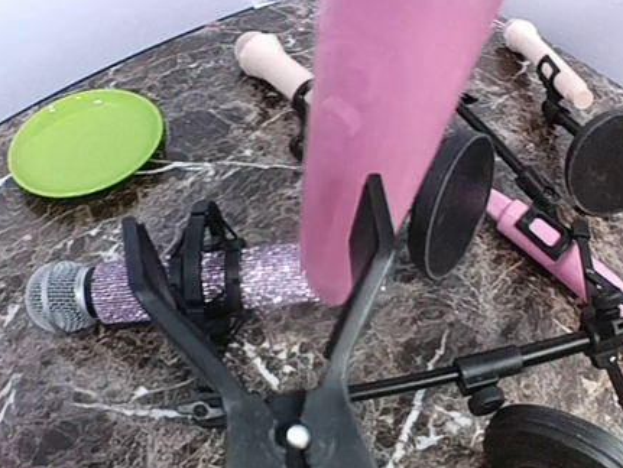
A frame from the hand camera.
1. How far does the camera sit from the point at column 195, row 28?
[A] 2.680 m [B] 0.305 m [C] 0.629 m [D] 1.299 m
[C]
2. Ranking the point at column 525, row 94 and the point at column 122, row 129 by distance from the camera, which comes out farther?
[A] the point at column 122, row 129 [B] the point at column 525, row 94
[B]
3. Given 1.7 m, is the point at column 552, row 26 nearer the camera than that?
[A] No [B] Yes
[B]
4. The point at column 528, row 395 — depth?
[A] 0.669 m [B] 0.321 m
[B]
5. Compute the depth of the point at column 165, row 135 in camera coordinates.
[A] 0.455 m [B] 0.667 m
[A]
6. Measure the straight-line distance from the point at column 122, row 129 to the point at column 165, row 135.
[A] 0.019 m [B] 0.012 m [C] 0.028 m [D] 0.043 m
[D]
